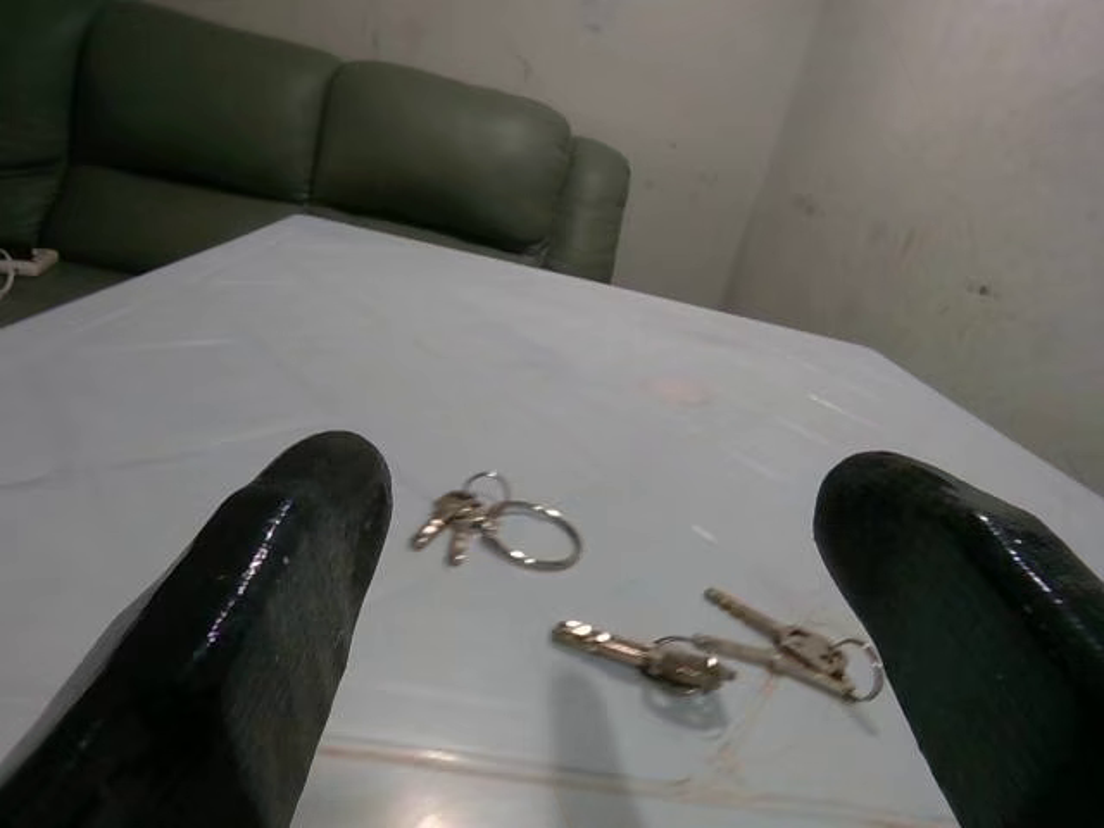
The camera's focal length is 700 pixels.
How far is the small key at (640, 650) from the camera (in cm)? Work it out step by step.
Actual size: about 5.2 cm
Endpoints: (572, 621), (719, 685)
Size in the image = sqrt((719 - 572)^2 + (685 - 621)^2) = 160 px
Depth = focal length * actual size / size in the image = 700 * 5.2 / 160 = 22.8 cm
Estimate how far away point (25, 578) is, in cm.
19.4
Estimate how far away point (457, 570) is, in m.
0.252
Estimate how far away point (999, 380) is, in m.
0.908
